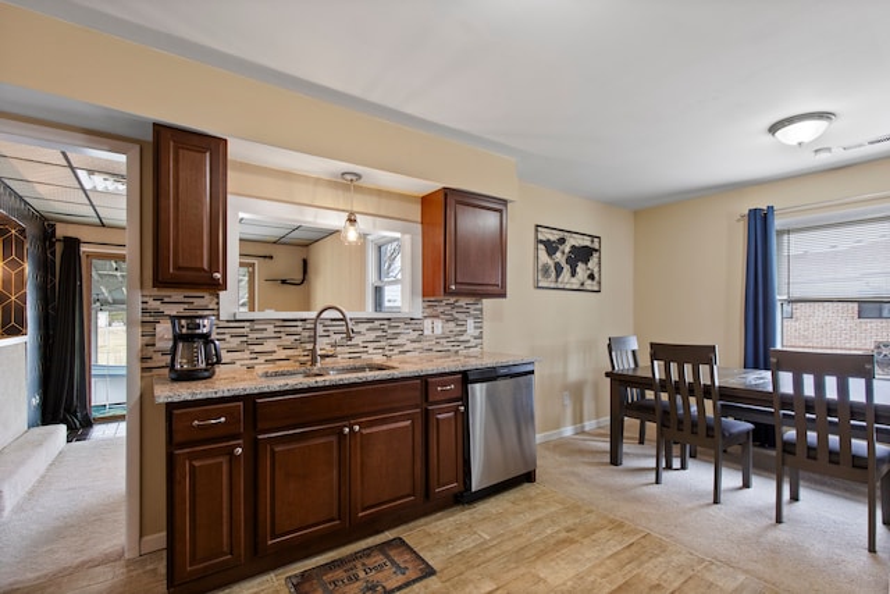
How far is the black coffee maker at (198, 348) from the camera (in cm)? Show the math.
Opposite edges: (195, 314), (195, 380)
True span ≈ 32.8 cm
Span in pixels = 380 − 314 = 66 px
Focal length ≈ 410 px
Distance = focal length × true span ÷ span in pixels = 410 × 32.8 ÷ 66 = 203.8 cm
